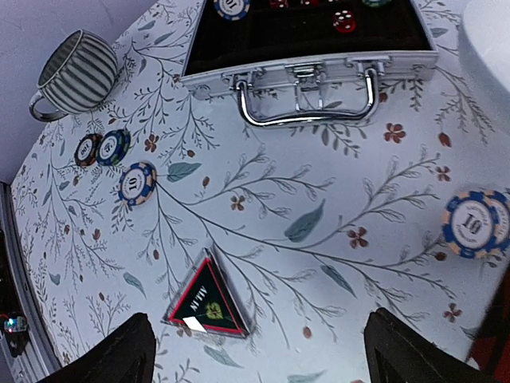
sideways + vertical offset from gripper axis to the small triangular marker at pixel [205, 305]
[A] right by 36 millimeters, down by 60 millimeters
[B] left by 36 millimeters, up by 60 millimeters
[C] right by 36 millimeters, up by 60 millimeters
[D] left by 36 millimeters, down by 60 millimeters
[D] left by 36 millimeters, down by 60 millimeters
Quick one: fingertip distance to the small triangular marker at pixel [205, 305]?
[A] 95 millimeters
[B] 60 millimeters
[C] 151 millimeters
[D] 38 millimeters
[A] 95 millimeters
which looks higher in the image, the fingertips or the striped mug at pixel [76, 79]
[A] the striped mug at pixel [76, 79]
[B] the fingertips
[A] the striped mug at pixel [76, 79]
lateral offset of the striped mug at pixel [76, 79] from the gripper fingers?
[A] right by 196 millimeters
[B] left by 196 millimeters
[B] left by 196 millimeters
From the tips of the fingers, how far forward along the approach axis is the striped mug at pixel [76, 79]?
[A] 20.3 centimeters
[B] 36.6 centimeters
[A] 20.3 centimeters
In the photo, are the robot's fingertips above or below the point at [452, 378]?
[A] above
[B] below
[A] above
